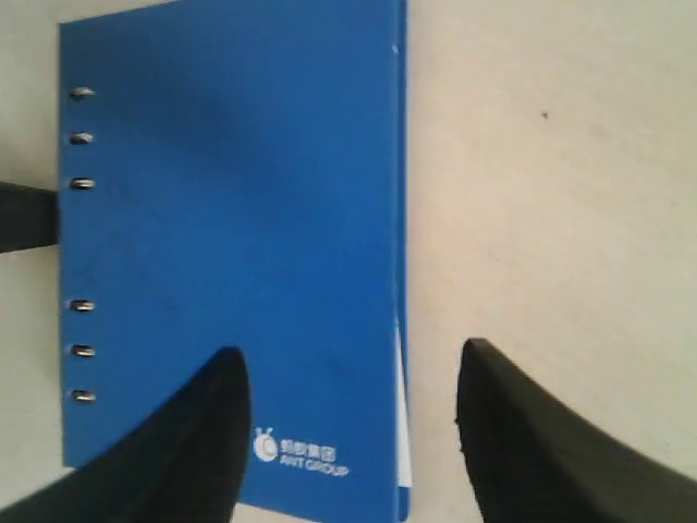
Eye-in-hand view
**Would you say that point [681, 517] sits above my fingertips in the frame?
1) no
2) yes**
1

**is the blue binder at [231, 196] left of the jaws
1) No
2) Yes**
2

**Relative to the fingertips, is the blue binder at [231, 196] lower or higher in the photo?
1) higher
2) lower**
1

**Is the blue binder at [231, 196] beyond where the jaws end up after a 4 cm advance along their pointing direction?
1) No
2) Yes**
2

